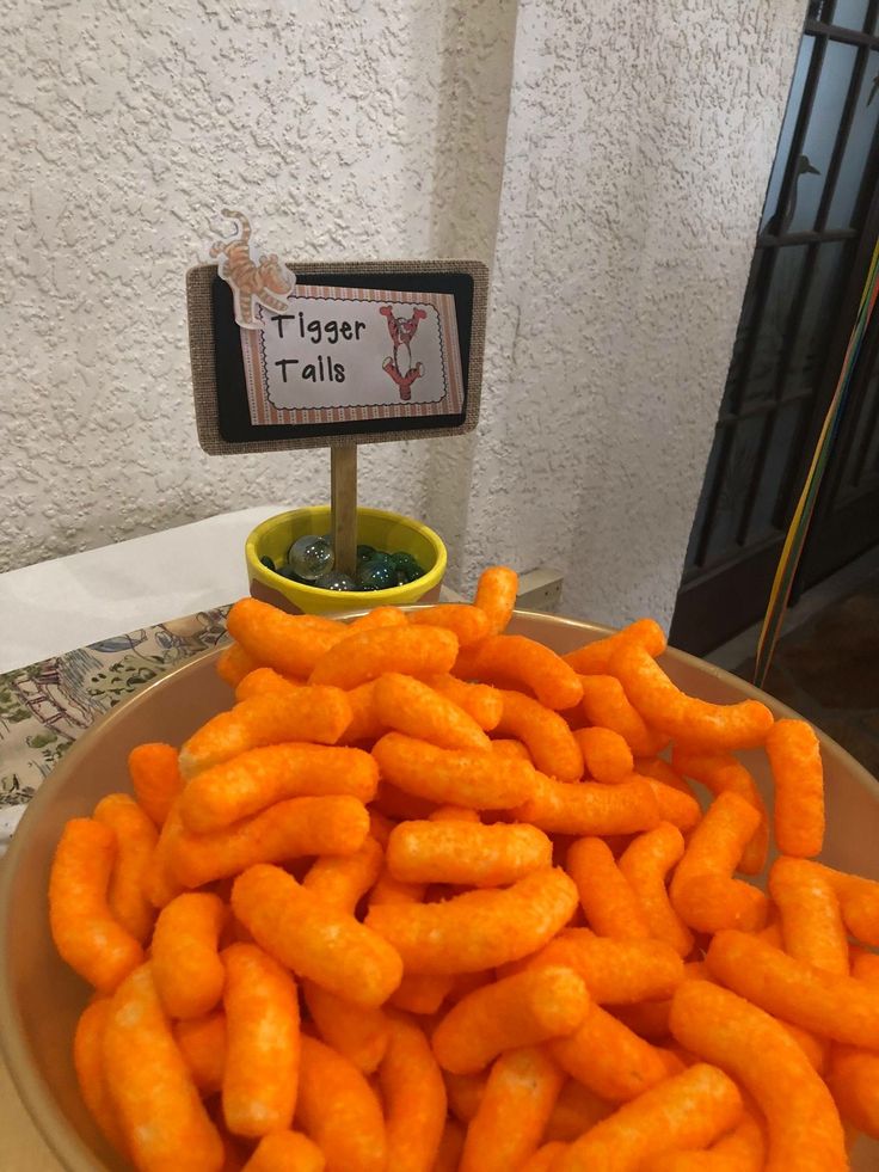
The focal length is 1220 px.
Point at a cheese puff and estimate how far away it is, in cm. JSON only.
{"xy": [478, 925], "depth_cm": 35.0}
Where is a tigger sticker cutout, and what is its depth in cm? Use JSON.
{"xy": [252, 275], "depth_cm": 50.2}
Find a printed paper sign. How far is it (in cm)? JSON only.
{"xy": [354, 356], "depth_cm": 52.8}
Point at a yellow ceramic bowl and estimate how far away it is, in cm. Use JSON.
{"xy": [367, 533], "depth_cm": 60.7}
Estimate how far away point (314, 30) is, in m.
0.652
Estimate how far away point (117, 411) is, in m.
0.664
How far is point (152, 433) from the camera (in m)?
0.683
